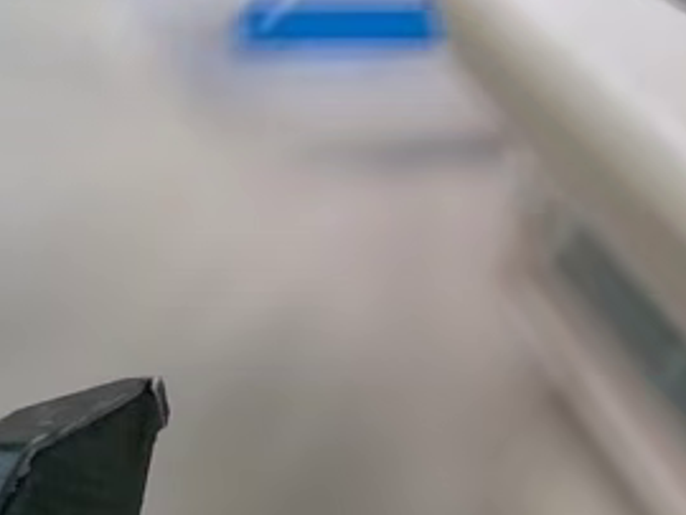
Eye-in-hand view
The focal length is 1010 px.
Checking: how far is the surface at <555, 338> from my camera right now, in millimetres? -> about 286 millimeters
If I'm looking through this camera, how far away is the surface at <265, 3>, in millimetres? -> about 384 millimeters
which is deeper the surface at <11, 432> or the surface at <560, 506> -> the surface at <560, 506>
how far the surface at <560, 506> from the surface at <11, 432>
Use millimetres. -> about 227 millimeters
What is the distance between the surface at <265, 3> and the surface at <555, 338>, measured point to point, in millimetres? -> about 177 millimeters
